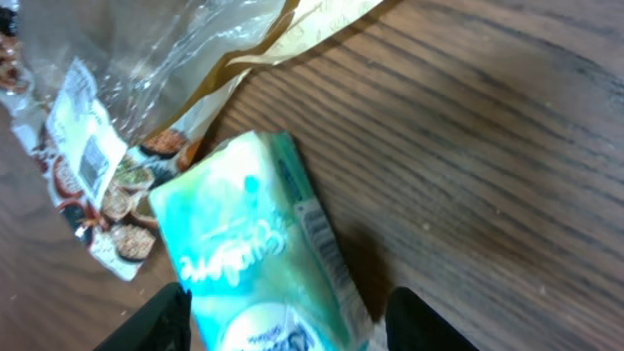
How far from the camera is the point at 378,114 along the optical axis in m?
0.134

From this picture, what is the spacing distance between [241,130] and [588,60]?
0.374ft

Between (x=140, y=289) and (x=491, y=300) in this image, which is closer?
(x=491, y=300)

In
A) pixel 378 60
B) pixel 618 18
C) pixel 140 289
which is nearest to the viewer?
pixel 618 18

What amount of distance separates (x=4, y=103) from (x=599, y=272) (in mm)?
250

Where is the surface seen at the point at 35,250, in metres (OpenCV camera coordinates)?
(-0.157, 0.043, 0.226)

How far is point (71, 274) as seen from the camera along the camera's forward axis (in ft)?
0.695

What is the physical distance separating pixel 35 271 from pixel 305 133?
7.42 inches

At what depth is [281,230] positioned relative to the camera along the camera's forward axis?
12.3 cm

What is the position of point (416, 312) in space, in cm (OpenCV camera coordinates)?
(2.0, 2.6, 7.9)

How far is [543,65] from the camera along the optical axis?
112mm

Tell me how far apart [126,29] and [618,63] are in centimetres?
15.1

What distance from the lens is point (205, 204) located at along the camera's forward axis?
133 mm

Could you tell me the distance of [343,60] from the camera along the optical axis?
0.452 ft

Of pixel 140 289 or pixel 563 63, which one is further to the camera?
pixel 140 289

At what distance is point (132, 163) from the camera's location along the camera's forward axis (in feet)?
0.470

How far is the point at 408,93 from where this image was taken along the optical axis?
5.08 inches

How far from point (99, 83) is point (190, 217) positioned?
0.062 m

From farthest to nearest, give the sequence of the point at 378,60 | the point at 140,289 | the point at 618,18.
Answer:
the point at 140,289 → the point at 378,60 → the point at 618,18

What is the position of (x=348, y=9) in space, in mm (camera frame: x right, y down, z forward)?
(11, -49, 118)

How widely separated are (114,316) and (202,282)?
3.71 inches

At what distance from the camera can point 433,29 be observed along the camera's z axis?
124 millimetres

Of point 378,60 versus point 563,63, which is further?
point 378,60
